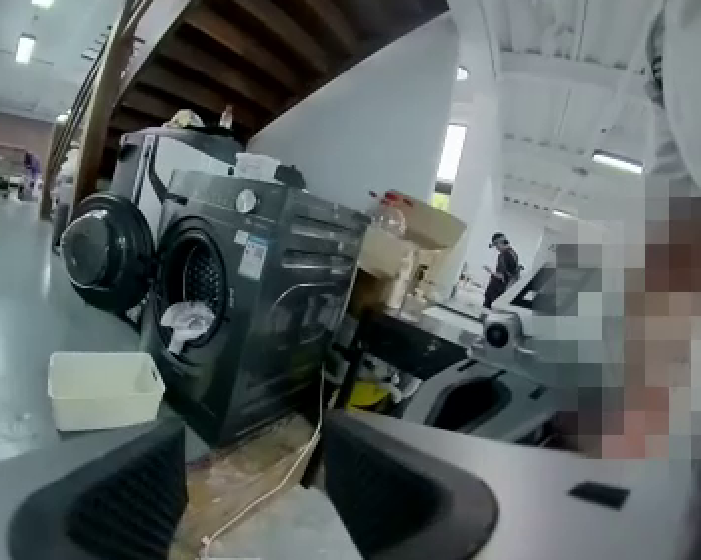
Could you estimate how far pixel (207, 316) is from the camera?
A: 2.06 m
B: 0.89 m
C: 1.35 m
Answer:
B
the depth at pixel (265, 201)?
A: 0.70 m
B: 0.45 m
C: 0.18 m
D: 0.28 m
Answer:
A
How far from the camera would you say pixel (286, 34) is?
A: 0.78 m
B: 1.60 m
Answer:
B
